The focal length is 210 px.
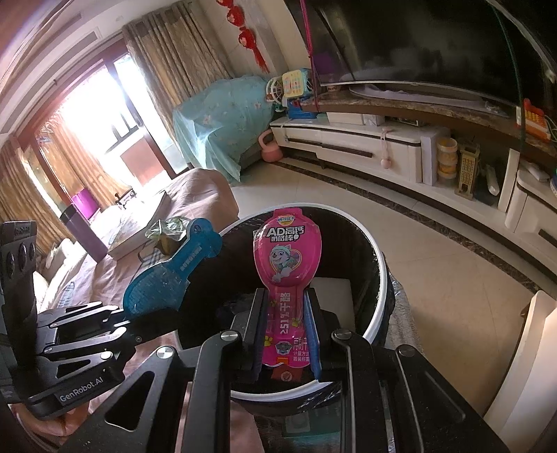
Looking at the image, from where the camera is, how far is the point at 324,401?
4.38 inches

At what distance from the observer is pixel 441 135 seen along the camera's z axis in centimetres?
59.9

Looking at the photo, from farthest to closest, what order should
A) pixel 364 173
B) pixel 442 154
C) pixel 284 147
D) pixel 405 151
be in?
pixel 284 147 → pixel 364 173 → pixel 405 151 → pixel 442 154

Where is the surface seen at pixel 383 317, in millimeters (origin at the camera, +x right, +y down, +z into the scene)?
(68, 53, 127)

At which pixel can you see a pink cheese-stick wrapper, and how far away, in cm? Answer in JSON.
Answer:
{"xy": [285, 258], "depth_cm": 12.8}

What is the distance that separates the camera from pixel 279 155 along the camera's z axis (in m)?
1.618

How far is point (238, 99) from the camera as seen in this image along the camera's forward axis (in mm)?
1415

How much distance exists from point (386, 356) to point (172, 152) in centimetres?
272.5

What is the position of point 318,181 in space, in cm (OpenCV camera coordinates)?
(21.6, -34.3, 123.8)

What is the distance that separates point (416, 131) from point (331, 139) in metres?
0.485

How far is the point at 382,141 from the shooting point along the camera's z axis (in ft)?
2.546

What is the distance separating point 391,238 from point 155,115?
2.569 m

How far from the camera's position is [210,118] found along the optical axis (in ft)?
4.780

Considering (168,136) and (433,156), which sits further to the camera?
(168,136)

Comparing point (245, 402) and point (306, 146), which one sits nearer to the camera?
point (245, 402)

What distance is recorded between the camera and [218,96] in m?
1.482

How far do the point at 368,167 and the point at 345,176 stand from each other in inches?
9.01

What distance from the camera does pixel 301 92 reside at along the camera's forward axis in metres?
1.119
